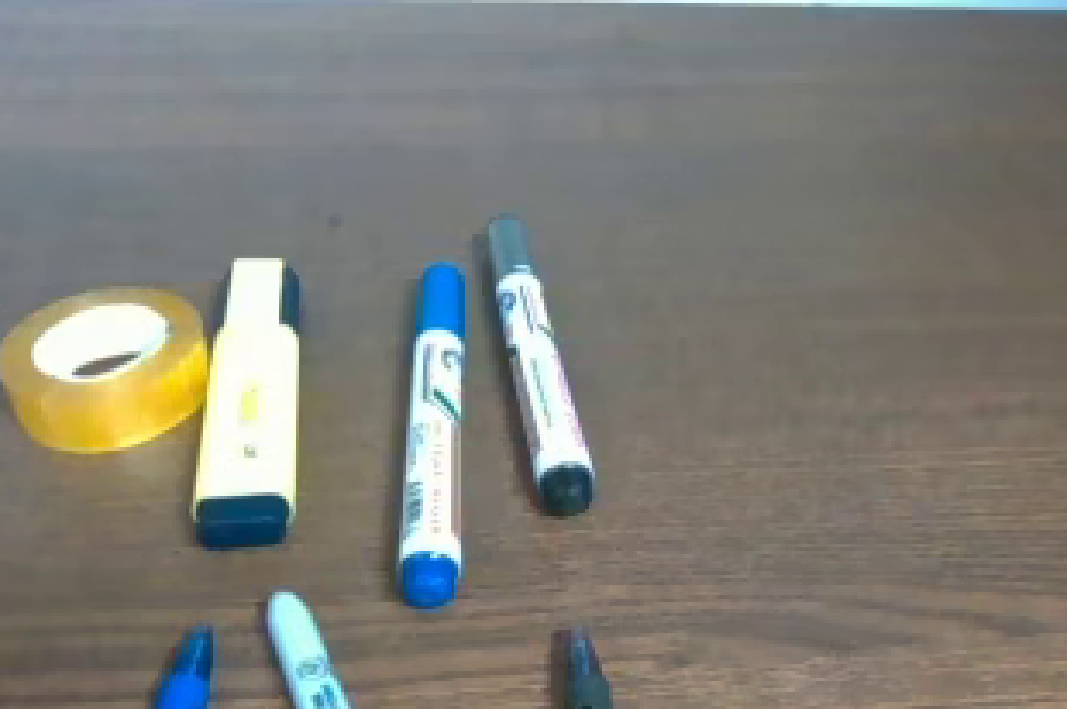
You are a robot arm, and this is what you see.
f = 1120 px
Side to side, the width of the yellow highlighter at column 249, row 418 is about 24 mm.
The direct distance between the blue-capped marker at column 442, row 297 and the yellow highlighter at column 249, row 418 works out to 80 mm.
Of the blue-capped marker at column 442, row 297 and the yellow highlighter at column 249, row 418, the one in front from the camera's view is the yellow highlighter.
